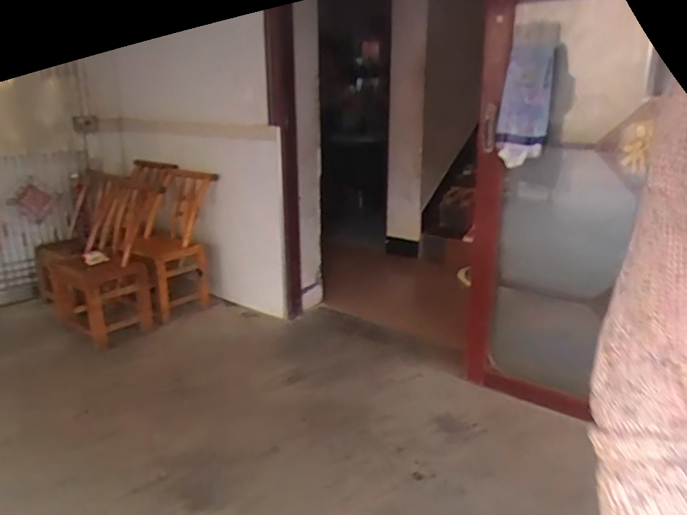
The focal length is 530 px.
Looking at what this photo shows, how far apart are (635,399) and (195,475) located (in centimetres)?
154.1

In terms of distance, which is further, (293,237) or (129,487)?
(293,237)

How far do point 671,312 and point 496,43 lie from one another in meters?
1.61

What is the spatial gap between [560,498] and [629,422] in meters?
1.37

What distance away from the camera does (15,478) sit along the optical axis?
1.54 m

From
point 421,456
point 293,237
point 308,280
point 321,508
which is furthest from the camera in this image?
point 308,280

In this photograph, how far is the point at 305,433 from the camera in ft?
6.01

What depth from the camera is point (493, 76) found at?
66.16 inches

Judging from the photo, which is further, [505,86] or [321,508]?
[505,86]

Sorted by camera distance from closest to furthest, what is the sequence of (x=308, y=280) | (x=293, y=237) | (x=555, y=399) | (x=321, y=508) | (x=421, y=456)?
(x=321, y=508) → (x=421, y=456) → (x=555, y=399) → (x=293, y=237) → (x=308, y=280)

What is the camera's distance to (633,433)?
12.44 inches

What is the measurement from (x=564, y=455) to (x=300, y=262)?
4.903 feet

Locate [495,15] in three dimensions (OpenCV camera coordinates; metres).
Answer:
(0.472, -0.753, 1.657)

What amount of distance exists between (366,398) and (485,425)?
44.1 cm

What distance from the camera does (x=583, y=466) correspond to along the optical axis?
1.58m

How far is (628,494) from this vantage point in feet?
1.01

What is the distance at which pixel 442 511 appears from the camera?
1459mm

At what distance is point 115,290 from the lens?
8.653 ft

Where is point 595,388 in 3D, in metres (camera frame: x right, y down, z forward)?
(0.161, 0.083, 0.339)

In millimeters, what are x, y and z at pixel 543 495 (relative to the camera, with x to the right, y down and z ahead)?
(563, 669, 1495)

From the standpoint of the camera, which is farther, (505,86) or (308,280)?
(308,280)

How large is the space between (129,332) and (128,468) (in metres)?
1.15

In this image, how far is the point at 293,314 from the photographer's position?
8.773 ft
